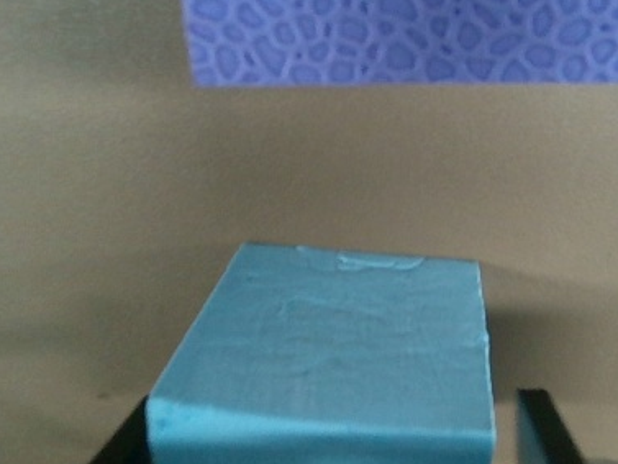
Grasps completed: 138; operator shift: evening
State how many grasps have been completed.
138 grasps
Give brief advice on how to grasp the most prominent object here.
Grip it evenly by two opposite sides.
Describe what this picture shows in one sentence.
A light blue block sits between dark gripper fingers in front of a plain brownish surface, with a strip of blue-purple cell-like pattern along the top.
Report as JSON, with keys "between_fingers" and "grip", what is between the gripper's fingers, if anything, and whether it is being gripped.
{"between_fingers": "blue block", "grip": "unclear"}
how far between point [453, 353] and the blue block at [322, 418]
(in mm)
32
